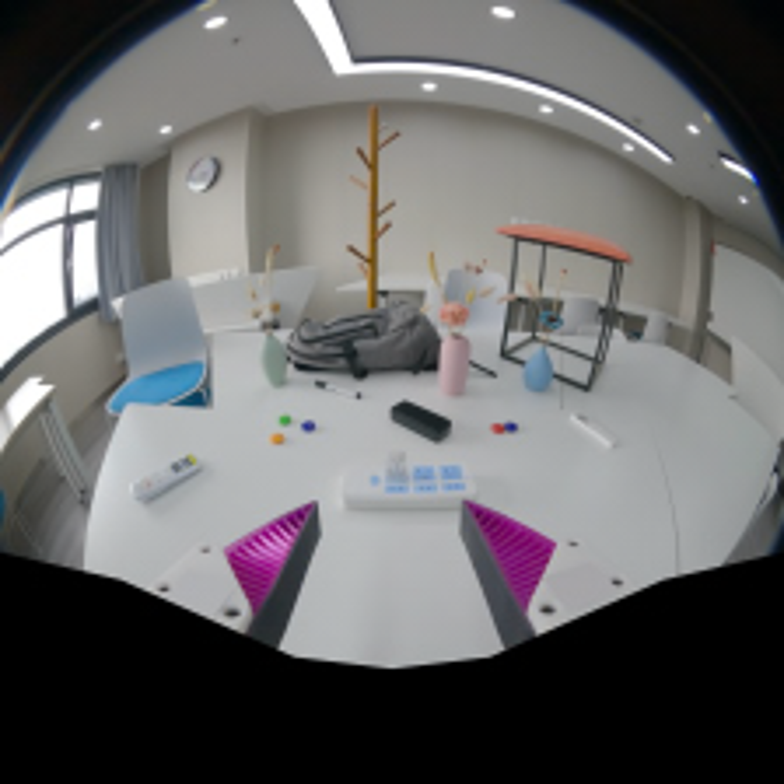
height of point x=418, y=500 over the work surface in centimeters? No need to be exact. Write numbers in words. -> two centimetres
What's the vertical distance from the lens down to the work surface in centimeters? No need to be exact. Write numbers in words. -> thirty-eight centimetres
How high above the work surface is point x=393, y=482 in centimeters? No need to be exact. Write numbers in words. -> three centimetres
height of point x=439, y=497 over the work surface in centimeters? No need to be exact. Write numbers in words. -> three centimetres
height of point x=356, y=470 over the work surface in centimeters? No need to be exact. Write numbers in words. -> three centimetres
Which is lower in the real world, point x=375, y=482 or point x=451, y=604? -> point x=451, y=604
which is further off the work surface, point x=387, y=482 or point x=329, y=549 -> point x=387, y=482
